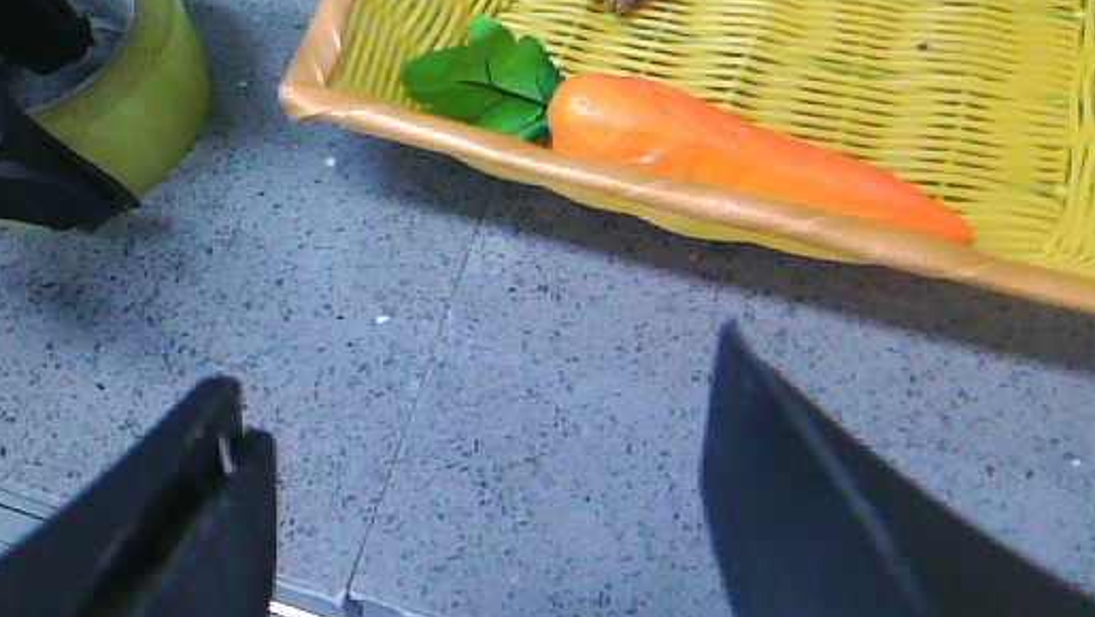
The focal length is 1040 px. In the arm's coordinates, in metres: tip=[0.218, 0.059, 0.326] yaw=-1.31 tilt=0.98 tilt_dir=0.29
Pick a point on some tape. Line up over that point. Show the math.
Tape: pixel (130, 107)
Where the gripper would land: below the picture
Gap right in the picture ≈ -0.124 m
Gap up in the picture ≈ 0.181 m
Picture right, in the arm's axes = (cos(yaw), sin(yaw)) = (cos(-1.31), sin(-1.31)) = (0.258, -0.966)
Picture up, in the arm's axes = (-sin(yaw), cos(yaw)) = (0.966, 0.258)
Move = gap right × picture right + gap up × picture up = -0.124 × (0.258, -0.966) + 0.181 × (0.966, 0.258) = (0.143, 0.166) m
New position = tip + move = (0.218, 0.059) + (0.143, 0.166) = (0.361, 0.225) m
Distance to move = √(0.143² + 0.166²) = 0.219 m
Lined up before the move (within 0.02 m)? 0.219 ≥ 0.02, so no
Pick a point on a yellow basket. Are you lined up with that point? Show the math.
Yellow basket: pixel (857, 11)
Where the gripper would land: below the picture
Gap right in the picture ≈ 0.139 m
Gap up in the picture ≈ 0.238 m
Picture right, in the arm's axes = (cos(yaw), sin(yaw)) = (cos(-1.31), sin(-1.31)) = (0.258, -0.966)
Picture up, in the arm's axes = (-sin(yaw), cos(yaw)) = (0.966, 0.258)
Move = gap right × picture right + gap up × picture up = 0.139 × (0.258, -0.966) + 0.238 × (0.966, 0.258) = (0.266, -0.073) m
New position = tip + move = (0.218, 0.059) + (0.266, -0.073) = (0.484, -0.014) m
Distance to move = √(0.266² + (-0.073)²) = 0.276 m
Lined up (within 0.02 m)? 0.276 ≥ 0.02, so no
